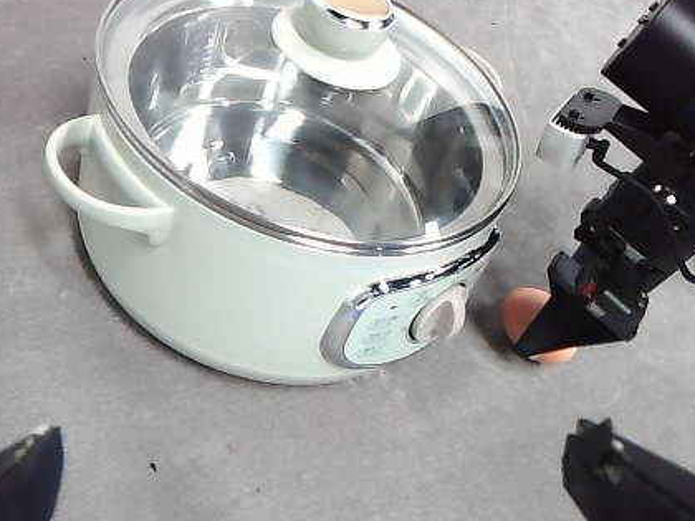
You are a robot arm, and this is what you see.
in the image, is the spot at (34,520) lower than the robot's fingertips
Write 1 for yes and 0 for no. 1.
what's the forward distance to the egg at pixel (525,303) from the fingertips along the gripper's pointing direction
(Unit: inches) That'd be 14.2 in.
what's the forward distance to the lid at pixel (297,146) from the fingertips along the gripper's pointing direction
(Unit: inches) That'd be 16.3 in.
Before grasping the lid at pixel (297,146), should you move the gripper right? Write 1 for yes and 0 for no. 0
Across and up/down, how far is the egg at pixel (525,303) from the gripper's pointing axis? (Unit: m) Shift 0.140 m right and 0.111 m down.
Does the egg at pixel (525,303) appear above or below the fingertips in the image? The egg at pixel (525,303) appears above the fingertips in the image.
